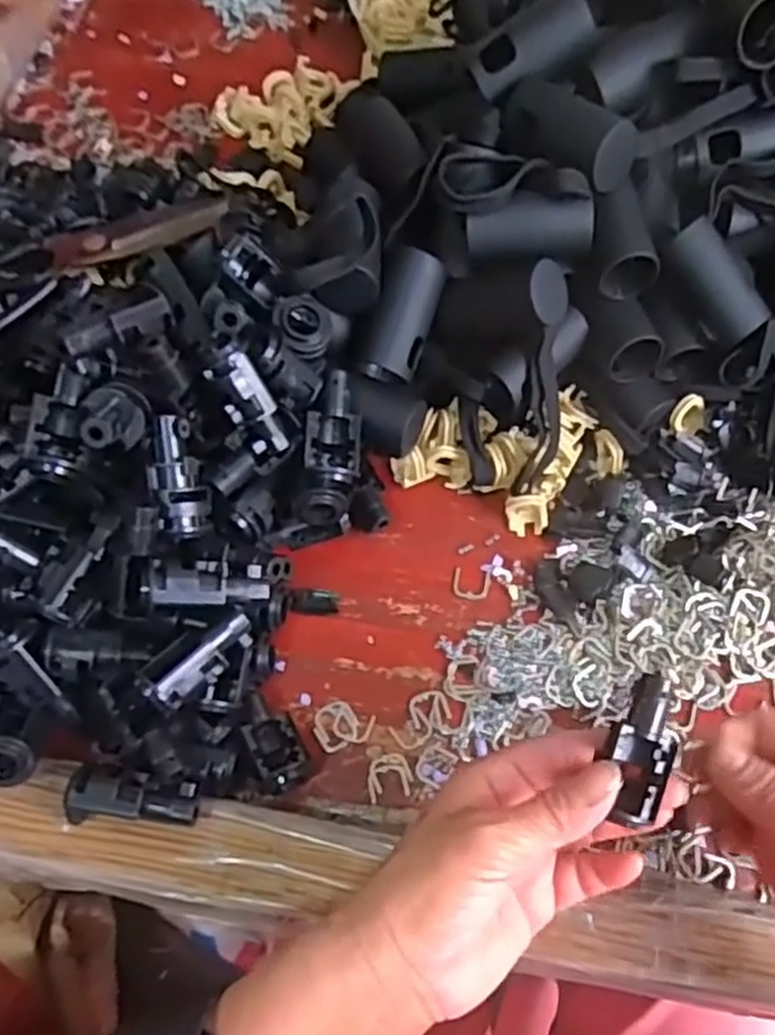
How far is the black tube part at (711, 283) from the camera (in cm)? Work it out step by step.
Edge pixels: (674, 236), (751, 334)
Real span ≈ 6.3 cm
Span in pixels = √((751 − 674)² + (334 − 236)²) = 125 px
Focal length ≈ 790 px
Distance from the camera = focal length × real span / span in pixels = 790 × 6.3 / 125 = 39.8 cm
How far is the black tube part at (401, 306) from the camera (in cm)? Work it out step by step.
Edge pixels: (426, 252), (379, 381)
Real span ≈ 7.0 cm
Span in pixels = √((426 − 379)² + (381 − 252)²) = 137 px
Distance from the camera = focal length × real span / span in pixels = 790 × 7.0 / 137 = 40.4 cm
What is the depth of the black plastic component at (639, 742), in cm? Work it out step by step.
Edge pixels: (663, 678), (614, 824)
Real span ≈ 5.5 cm
Span in pixels = √((663 − 614)² + (824 − 678)²) = 154 px
Distance from the camera = focal length × real span / span in pixels = 790 × 5.5 / 154 = 28.2 cm
